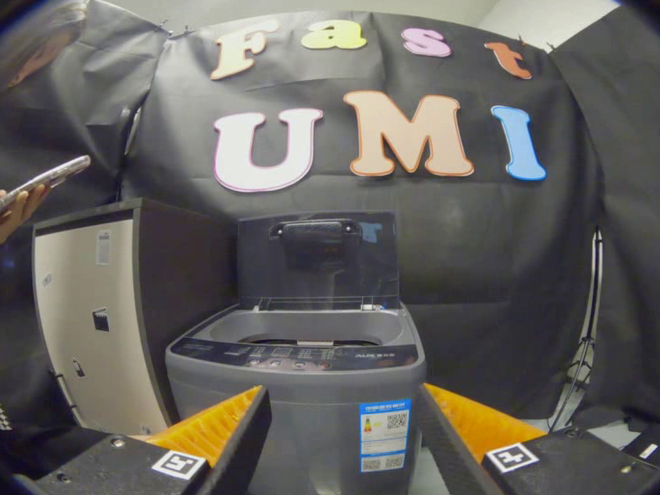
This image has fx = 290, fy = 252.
From this vantage point, how far off is the spot at [447, 324]?
(1) 65.6 cm (2) 33.1 cm (3) 16.7 cm (4) 8.4 cm
Answer: (1)
The spot at [176, 309] is how far from the spot at [522, 262]?
(1) 223.7 cm (2) 109.8 cm (3) 156.7 cm (4) 76.9 cm
Answer: (4)
How far back from the lens is the spot at [339, 131]?
(1) 67.2 cm (2) 35.3 cm (3) 128.1 cm (4) 244.1 cm
Answer: (1)
how far away is the spot at [465, 447] from the camera in this shot
(1) 4.7 cm (2) 6.8 cm
Answer: (2)
What distance separates the spot at [465, 447] from the spot at [339, 131]?
(1) 101.6 cm (2) 51.8 cm (3) 37.0 cm (4) 72.6 cm
Answer: (4)
